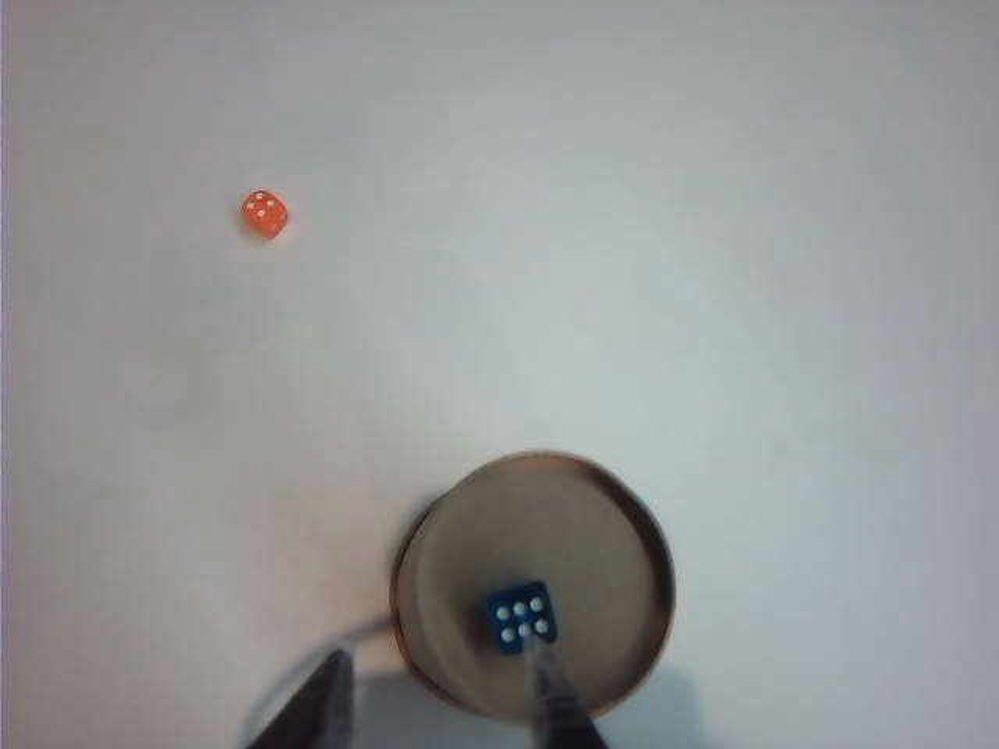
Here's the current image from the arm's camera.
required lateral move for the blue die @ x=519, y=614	right
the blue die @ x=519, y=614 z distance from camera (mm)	133
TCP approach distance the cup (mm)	42
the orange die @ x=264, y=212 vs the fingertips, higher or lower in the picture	higher
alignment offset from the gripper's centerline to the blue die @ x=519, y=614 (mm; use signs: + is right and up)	(10, -26)
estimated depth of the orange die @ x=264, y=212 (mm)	249
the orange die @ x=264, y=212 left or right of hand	left
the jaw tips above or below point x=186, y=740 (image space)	above
